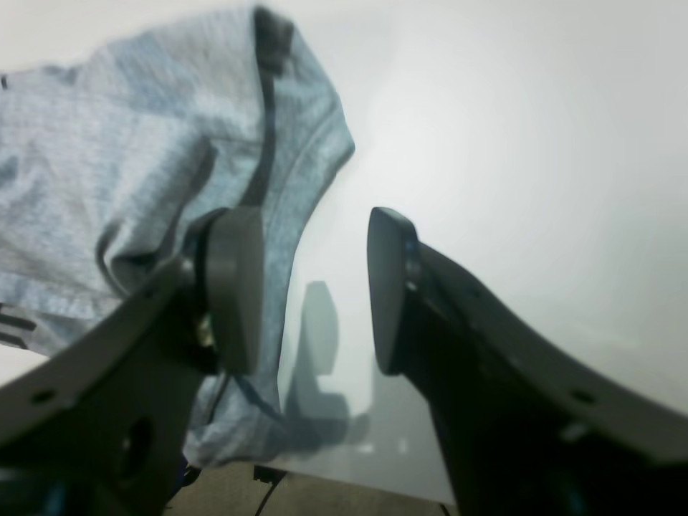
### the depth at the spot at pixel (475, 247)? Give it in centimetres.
The depth is 18.4 centimetres.

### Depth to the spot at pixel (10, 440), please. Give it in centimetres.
I'd estimate 4.2 centimetres.

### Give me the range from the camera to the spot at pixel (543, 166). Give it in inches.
Roughly 7.0 inches from the viewpoint.

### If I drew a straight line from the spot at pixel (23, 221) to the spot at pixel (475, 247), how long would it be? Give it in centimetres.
Looks like 23.1 centimetres.

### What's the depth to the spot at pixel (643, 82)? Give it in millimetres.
169 millimetres, roughly.

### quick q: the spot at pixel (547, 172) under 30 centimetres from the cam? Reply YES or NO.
YES

